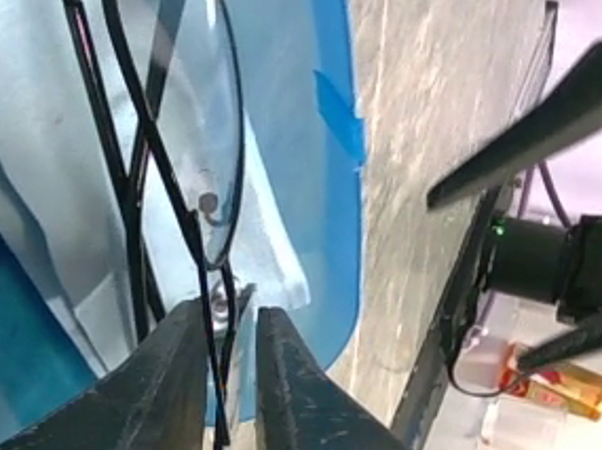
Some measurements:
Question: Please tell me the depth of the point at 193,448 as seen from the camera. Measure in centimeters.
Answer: Roughly 12.9 cm

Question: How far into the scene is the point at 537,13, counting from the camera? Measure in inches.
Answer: Roughly 29.1 in

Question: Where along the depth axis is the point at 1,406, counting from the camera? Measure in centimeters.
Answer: Roughly 16.2 cm

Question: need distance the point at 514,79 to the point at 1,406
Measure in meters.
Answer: Roughly 0.598 m

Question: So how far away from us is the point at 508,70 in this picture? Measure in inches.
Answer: Roughly 25.4 in

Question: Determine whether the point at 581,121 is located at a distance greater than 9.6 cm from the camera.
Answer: Yes

